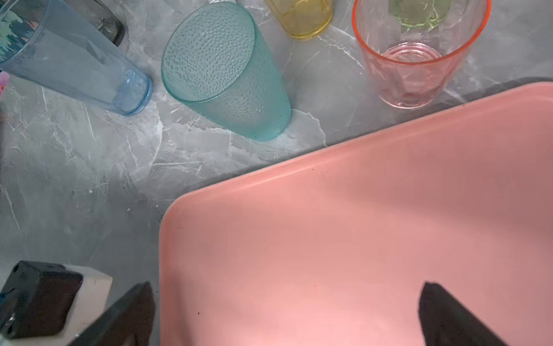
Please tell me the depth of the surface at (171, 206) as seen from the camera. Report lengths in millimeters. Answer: That's 308 millimeters.
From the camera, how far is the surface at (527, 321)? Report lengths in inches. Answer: I'd estimate 7.8 inches.
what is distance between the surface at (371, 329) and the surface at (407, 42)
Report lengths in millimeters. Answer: It comes to 238 millimeters.
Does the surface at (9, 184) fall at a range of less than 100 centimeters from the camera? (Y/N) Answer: Y
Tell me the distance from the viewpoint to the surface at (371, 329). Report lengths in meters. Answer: Looks like 0.229 meters.
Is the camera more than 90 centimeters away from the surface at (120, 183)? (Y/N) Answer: N
